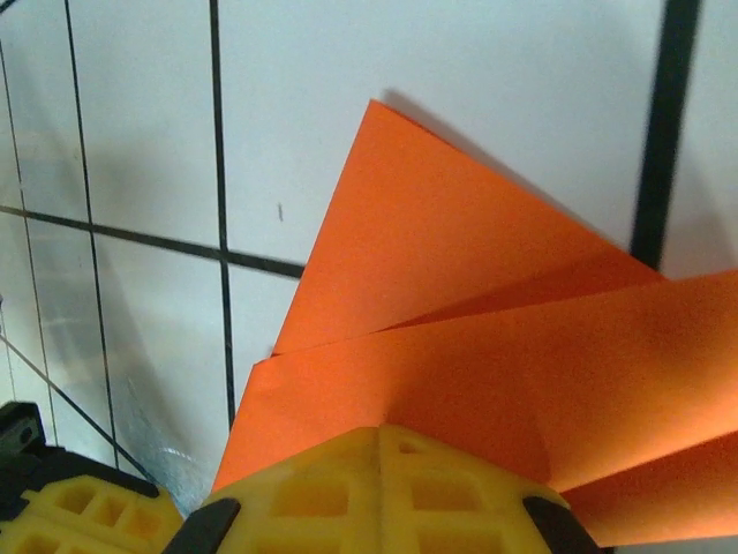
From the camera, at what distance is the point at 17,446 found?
17.5 cm

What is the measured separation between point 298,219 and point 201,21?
0.061 m

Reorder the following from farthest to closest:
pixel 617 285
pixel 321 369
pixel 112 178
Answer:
pixel 112 178 > pixel 321 369 > pixel 617 285

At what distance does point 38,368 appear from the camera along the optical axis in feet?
0.928

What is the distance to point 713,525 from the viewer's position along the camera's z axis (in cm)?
5.8

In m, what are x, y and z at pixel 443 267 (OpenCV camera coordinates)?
(0.013, -0.003, 0.079)

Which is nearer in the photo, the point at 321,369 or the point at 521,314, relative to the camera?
the point at 521,314

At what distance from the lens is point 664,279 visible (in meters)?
0.058

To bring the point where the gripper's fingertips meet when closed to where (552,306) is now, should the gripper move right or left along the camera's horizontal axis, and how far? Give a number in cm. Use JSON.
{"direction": "right", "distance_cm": 2.5}

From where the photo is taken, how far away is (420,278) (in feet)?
0.269

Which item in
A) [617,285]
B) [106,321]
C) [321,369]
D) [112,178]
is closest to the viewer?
[617,285]

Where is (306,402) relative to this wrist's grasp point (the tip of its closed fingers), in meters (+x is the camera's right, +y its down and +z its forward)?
(-0.016, -0.007, 0.012)

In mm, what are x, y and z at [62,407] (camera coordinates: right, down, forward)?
(-176, 73, 260)

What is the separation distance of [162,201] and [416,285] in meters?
0.100

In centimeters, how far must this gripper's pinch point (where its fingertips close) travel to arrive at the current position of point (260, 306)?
4.8

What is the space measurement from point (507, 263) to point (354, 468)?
0.040 m

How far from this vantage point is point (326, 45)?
0.090 meters

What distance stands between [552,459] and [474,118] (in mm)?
55

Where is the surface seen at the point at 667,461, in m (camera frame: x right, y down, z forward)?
(0.040, 0.024, 0.060)

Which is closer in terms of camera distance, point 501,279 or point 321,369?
point 501,279

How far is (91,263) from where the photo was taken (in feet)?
0.634

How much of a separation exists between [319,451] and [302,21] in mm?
84

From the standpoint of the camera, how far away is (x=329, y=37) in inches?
3.52

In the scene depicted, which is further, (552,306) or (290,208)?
(290,208)

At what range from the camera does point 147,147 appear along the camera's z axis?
0.476ft

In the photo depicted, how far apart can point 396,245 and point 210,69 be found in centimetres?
7.4

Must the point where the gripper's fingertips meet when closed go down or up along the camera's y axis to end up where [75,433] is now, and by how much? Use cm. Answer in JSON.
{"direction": "down", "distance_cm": 4.9}
